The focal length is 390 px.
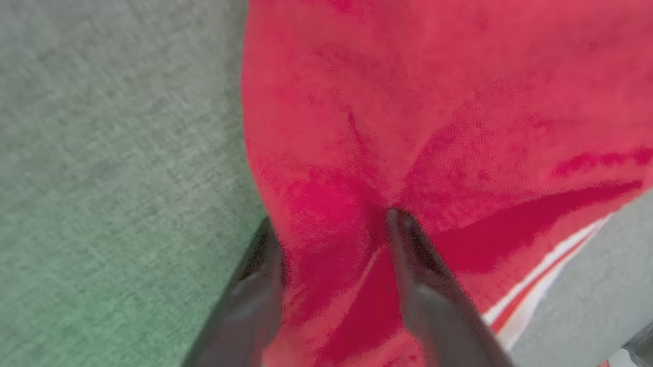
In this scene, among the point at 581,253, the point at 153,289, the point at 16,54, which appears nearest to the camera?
the point at 16,54

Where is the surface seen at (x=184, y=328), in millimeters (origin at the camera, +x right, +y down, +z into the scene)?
(-34, 35, 98)

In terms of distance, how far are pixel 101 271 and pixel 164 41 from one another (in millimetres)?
51

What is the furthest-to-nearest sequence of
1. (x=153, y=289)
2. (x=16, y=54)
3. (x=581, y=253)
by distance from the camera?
(x=581, y=253) > (x=153, y=289) > (x=16, y=54)

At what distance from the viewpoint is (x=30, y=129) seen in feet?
0.245

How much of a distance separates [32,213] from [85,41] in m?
0.036

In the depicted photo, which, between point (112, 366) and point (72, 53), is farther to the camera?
point (112, 366)

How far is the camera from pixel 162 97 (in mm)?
78

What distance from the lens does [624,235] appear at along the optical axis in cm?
13.6

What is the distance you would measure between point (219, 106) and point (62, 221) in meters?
0.039

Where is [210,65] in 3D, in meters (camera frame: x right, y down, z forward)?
(-0.023, -0.024, 0.078)

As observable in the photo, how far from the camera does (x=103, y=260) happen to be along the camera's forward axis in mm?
87

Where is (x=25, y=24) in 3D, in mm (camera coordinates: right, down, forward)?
(-54, -28, 69)

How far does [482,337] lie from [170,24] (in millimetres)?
82

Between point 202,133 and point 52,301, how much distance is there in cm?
4.9

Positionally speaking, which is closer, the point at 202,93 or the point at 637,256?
the point at 202,93

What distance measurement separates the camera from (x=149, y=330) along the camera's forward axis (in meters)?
0.095

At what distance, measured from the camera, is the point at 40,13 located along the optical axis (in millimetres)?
69

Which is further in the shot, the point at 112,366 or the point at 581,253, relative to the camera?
the point at 581,253

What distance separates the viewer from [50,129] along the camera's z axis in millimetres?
76

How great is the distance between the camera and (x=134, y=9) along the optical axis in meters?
0.072

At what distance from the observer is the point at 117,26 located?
7.2 centimetres
